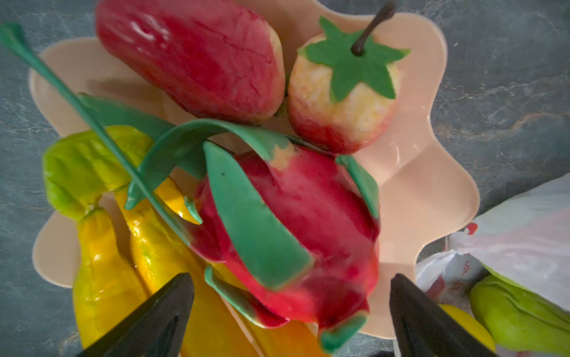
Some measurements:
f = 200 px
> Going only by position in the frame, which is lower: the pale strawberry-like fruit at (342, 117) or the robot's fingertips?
The robot's fingertips
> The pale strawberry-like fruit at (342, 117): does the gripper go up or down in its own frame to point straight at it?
Up
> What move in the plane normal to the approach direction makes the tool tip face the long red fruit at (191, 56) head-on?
Left 1.4 inches and up 3.6 inches
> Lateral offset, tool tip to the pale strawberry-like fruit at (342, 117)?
Right 1.0 inches
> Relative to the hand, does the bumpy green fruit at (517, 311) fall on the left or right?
Right
